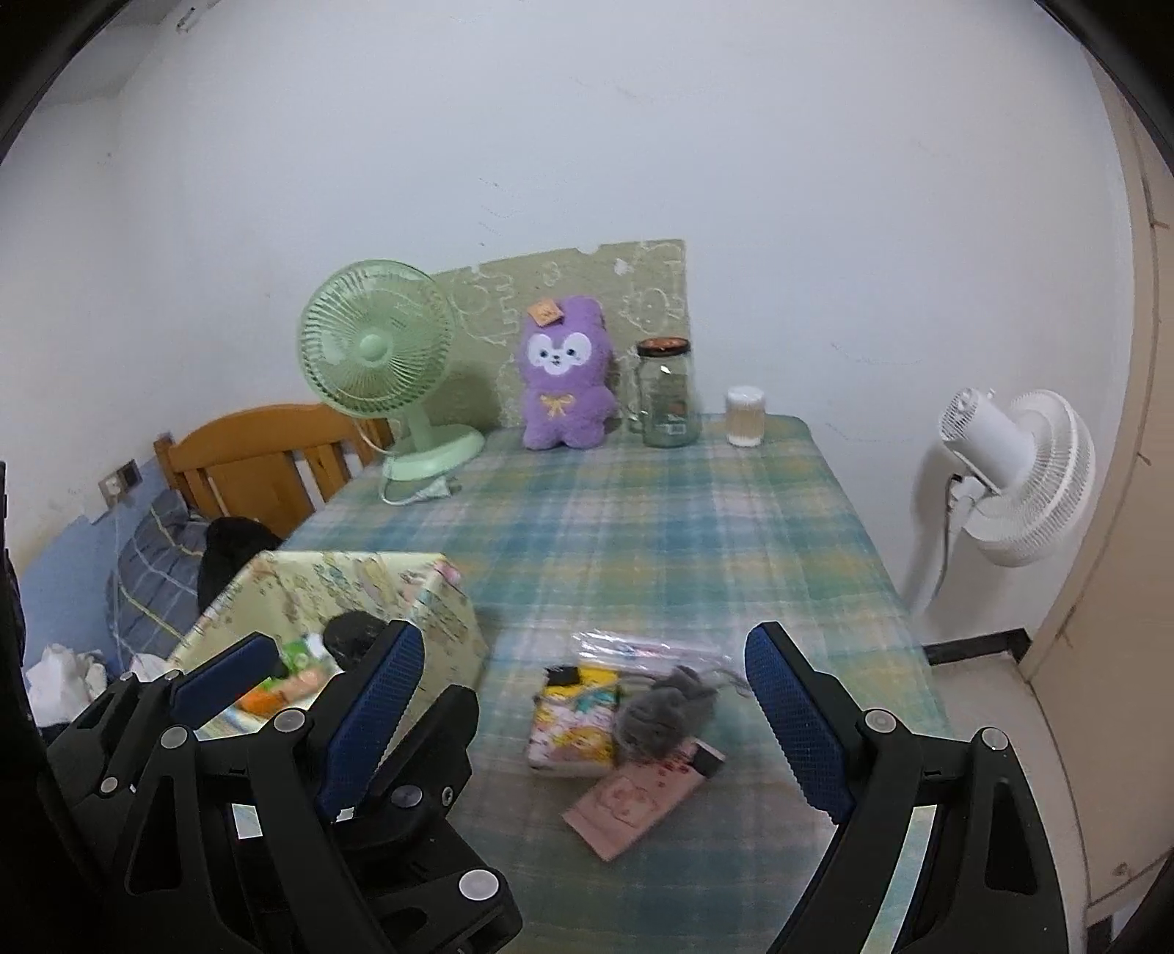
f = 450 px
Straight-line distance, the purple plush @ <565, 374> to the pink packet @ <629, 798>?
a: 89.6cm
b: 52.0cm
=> b
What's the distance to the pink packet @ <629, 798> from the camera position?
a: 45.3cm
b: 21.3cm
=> b
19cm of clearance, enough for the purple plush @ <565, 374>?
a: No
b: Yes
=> b
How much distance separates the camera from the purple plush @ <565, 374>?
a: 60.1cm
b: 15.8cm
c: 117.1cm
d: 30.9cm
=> a
